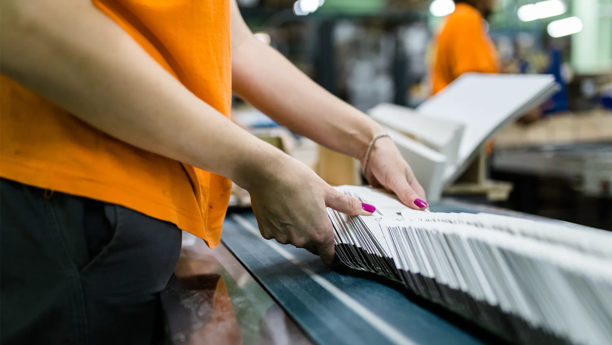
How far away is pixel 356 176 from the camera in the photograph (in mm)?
1287

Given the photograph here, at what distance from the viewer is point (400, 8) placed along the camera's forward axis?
443cm

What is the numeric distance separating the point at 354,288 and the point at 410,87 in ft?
13.6

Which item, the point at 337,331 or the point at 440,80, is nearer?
the point at 337,331

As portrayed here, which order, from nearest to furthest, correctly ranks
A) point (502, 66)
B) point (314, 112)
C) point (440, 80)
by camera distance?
1. point (314, 112)
2. point (440, 80)
3. point (502, 66)

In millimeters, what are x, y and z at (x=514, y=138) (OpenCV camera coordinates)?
(1518, -245, 3096)

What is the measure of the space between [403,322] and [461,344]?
0.07m

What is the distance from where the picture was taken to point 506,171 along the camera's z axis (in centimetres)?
295

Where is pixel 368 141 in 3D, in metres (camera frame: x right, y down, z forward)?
(0.13, -0.06, 0.88)

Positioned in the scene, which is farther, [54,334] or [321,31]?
[321,31]

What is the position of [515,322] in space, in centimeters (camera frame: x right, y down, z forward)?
(19, 14, 39)

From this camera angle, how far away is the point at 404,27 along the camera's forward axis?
4.41 metres

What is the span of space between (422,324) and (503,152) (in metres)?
2.63

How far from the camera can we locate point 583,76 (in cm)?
346

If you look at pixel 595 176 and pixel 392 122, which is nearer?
pixel 392 122

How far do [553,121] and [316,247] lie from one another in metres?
3.20

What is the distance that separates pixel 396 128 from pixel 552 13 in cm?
586

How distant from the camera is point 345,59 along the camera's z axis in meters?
4.15

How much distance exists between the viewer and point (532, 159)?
2.46 meters

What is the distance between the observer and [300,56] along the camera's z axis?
4121 mm

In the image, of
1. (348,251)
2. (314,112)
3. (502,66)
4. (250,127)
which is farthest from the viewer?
(502,66)

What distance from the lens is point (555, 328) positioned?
1.18ft

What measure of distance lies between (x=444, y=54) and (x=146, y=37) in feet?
6.88
